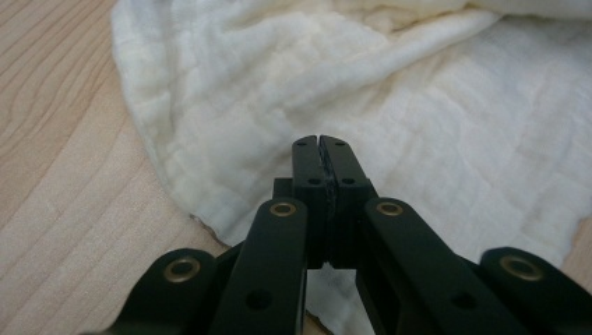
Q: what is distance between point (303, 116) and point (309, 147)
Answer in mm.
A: 24 millimeters
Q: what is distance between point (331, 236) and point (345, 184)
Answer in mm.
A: 15 millimeters
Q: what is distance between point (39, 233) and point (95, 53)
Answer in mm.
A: 72 millimeters
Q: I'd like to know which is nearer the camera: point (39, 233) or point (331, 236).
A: Point (331, 236)
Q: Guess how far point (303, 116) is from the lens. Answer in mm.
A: 119 millimeters
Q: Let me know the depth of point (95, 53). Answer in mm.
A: 122 millimeters
